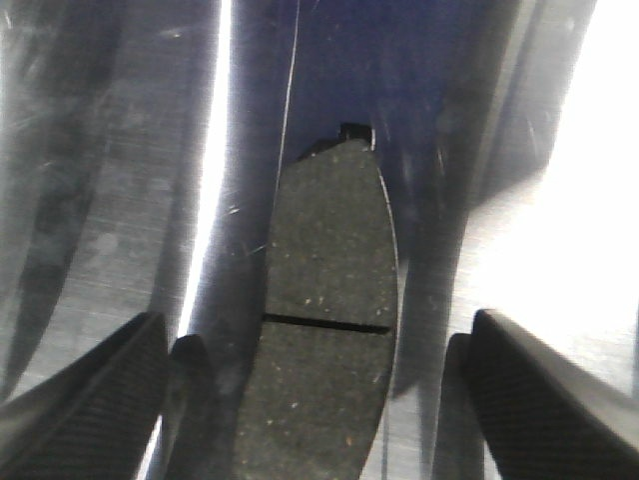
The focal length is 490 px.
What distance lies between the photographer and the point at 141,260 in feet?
0.490

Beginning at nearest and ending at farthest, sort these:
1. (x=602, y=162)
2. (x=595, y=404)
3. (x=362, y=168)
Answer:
(x=595, y=404) < (x=362, y=168) < (x=602, y=162)

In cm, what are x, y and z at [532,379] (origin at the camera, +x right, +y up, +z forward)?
(3.9, -2.9, 9.2)

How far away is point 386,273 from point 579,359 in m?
0.060

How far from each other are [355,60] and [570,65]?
67mm

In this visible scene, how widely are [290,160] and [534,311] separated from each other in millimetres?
83

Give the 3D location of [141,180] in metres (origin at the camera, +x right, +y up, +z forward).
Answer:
(-0.056, 0.014, 0.155)

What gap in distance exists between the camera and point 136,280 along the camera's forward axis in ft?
0.485

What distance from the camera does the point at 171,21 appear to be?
16.8 cm

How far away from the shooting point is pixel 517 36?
159mm

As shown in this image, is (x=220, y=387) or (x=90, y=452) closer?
(x=90, y=452)

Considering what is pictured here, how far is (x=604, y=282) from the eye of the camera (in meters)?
0.140

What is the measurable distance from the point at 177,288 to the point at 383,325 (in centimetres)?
6.4

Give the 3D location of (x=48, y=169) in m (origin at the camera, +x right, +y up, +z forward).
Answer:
(-0.086, 0.018, 0.158)

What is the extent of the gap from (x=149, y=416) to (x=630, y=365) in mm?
124

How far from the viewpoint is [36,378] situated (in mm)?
143

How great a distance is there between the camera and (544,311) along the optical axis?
0.139 meters

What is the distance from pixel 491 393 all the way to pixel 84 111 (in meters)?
0.146

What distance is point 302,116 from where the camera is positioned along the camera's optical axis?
0.157 m

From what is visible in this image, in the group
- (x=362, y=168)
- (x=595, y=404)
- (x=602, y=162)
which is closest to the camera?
(x=595, y=404)

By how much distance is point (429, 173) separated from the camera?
5.84 inches

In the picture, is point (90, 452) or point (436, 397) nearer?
point (90, 452)

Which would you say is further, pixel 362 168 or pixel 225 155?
pixel 225 155
